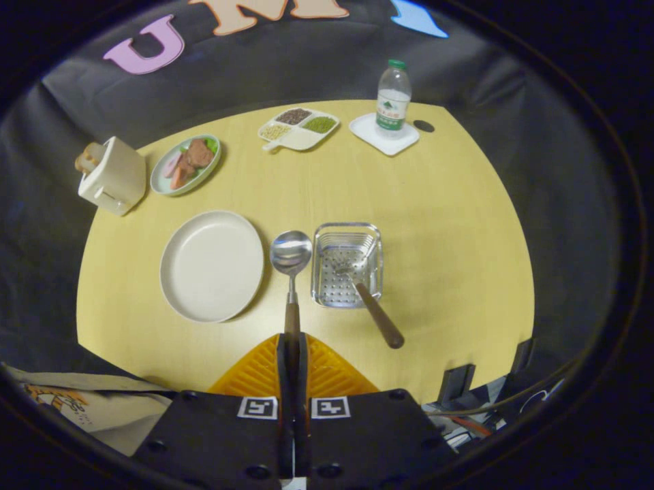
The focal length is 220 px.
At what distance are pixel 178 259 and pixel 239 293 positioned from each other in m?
0.15

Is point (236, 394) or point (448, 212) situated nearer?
point (236, 394)

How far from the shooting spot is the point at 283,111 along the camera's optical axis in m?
0.48

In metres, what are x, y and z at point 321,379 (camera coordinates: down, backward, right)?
(0.070, -0.084, 0.000)

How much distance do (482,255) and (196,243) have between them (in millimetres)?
506

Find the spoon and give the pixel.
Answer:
(291,253)

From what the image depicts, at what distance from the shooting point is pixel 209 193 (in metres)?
0.40

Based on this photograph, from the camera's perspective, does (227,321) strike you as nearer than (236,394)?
No

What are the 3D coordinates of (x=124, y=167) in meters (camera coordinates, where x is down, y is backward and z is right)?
(-0.236, -0.348, -0.490)

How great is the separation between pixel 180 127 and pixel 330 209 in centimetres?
72.8

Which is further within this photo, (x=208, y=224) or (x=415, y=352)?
(x=208, y=224)

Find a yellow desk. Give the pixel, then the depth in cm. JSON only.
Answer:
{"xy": [454, 224], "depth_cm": 34.2}

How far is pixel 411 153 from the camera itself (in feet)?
1.33

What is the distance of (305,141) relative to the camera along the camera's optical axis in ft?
1.39

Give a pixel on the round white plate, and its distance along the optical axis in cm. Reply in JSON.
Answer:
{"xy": [212, 265], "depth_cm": 33.7}

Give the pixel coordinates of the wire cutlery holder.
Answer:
(347, 264)

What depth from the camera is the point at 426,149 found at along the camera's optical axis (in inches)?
16.19

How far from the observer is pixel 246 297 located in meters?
0.31

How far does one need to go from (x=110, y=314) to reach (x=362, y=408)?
614 millimetres

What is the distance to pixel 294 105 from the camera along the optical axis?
1.735ft

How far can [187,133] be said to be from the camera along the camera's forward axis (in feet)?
1.72
